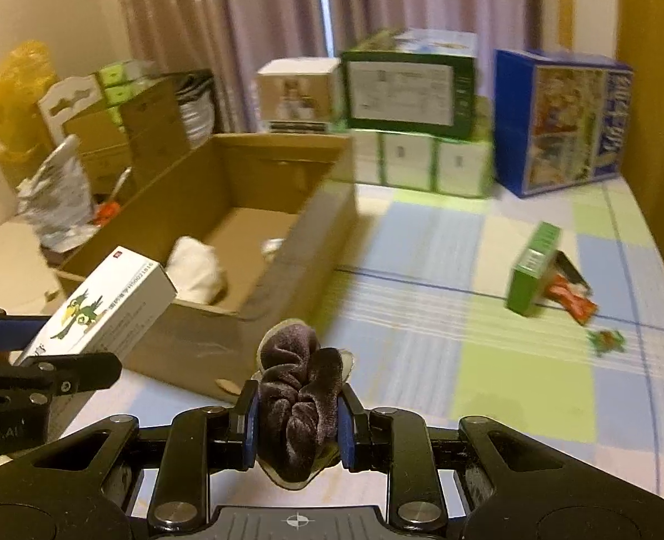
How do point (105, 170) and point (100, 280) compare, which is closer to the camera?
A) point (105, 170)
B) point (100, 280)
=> B
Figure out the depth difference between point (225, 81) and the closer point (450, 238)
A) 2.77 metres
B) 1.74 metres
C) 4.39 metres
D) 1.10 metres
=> D
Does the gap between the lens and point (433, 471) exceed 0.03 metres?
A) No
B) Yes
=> B
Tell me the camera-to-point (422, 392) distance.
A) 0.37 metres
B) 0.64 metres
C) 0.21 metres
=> A
